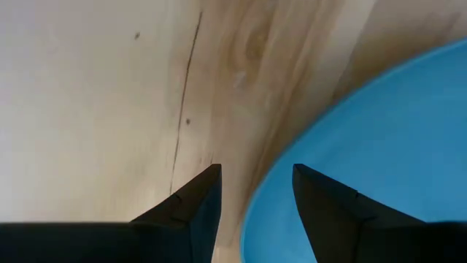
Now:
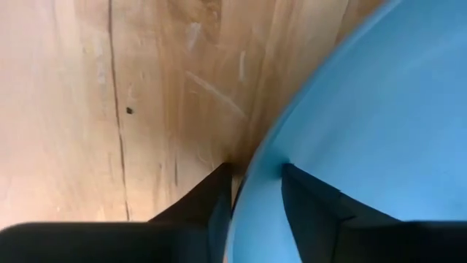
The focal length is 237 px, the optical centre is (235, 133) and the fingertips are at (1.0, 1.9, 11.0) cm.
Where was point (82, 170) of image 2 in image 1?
[147, 158]
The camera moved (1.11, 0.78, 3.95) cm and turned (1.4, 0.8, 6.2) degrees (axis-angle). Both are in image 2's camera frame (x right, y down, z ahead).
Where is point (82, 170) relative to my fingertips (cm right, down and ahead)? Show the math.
In image 1: (147, 158)
Lens distortion: small
Corrected for the turn = (147, 158) rotated by (-1.4, -0.8, -6.2) degrees = (146, 174)
Disparity in x = 146 - 82 = 64 px
Pixels from centre = 146 - 235 = -89 px
Depth = (focal length · move right - pixels from centre · move ahead) / disparity = (237 · 1.11 - (-89) · 3.95) / 64 = (263.07 - (-351.55)) / 64 = 614.62 / 64 = 9.6 cm
Right of the camera = (x - centre x) · depth / focal length = (82 - 235) · 9.6 / 237 = -6.2 cm
Down from the camera = (y - centre y) · depth / focal length = (170 - 133) · 9.6 / 237 = 1.5 cm
Offset = (right, down, depth) - fingertips = (-6.2, 1.5, 9.6) - (1.0, 1.9, 11.0) = (-7.2, -0.4, -1.4) cm
Between the fingers? no
